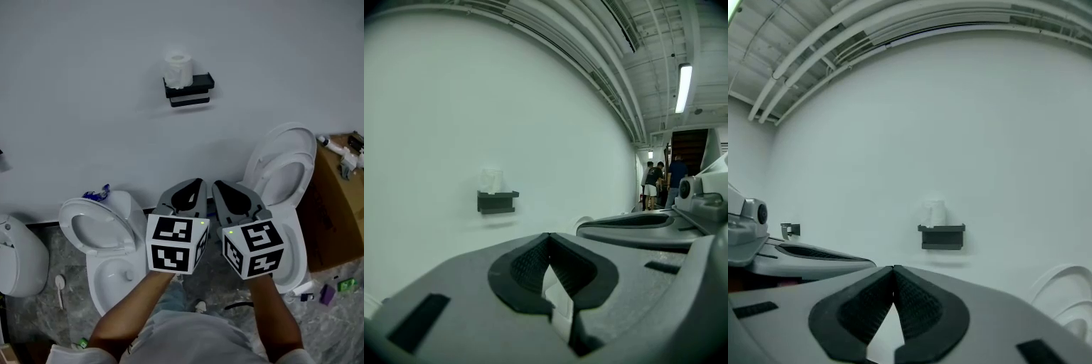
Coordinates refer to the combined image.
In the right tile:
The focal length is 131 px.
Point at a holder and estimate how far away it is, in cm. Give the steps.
Location: (942, 236)
Edges: (922, 237), (963, 236)
Apparent span = √((963 − 922)² + (237 − 236)²) = 41 px
Actual span ≈ 17.1 cm
Distance = focal length × actual span ÷ apparent span = 131 × 17.1 ÷ 41 = 54.6 cm
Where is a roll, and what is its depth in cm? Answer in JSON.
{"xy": [937, 212], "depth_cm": 46.2}
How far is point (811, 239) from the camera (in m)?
0.872
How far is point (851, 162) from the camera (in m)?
0.774
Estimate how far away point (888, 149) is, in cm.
68.1
